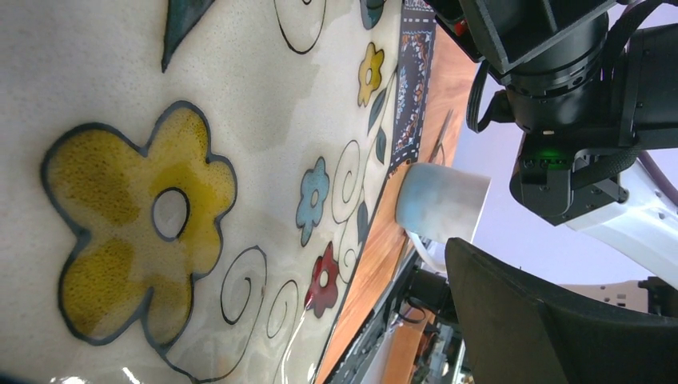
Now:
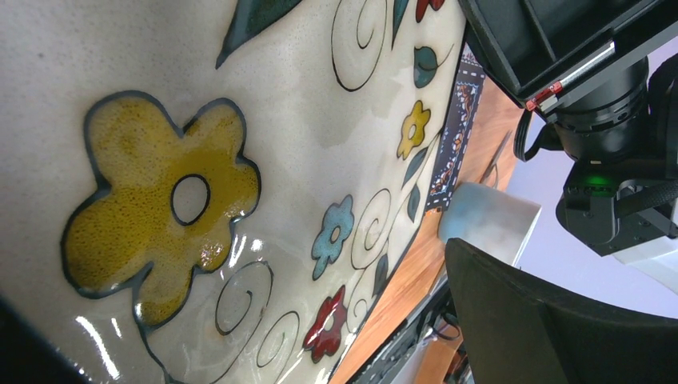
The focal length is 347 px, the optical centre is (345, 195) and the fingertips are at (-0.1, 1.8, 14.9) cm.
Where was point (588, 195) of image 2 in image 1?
[544, 169]
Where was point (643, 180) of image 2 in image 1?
[596, 149]
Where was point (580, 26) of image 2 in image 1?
out of view
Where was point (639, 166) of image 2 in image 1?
[592, 134]
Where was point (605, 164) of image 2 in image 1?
[559, 134]
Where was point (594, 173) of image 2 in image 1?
[548, 143]
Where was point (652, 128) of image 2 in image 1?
[607, 94]
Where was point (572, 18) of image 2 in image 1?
out of view
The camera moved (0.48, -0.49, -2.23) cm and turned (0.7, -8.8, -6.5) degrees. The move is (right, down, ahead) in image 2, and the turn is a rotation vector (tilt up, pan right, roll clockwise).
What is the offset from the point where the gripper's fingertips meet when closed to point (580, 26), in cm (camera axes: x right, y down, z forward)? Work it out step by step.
Match in image 1: out of view, so can't triangulate
Depth ≈ 17.6 cm
Right of the camera ≈ 12.1 cm
Down from the camera ≈ -8.7 cm
From the fingertips = (right, down, depth) - fingertips = (12.1, -8.7, 17.6) - (-0.1, 1.8, 14.9) = (12.2, -10.5, 2.7) cm
Would the fingertips close on that exact spot? no
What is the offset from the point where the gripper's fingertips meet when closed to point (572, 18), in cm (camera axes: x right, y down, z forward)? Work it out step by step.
Match in image 1: out of view, so can't triangulate
Depth ≈ 17.8 cm
Right of the camera ≈ 11.9 cm
Down from the camera ≈ -9.2 cm
From the fingertips = (right, down, depth) - fingertips = (11.9, -9.2, 17.8) - (-0.1, 1.8, 14.9) = (12.0, -11.0, 2.9) cm
Would the fingertips close on that exact spot? no
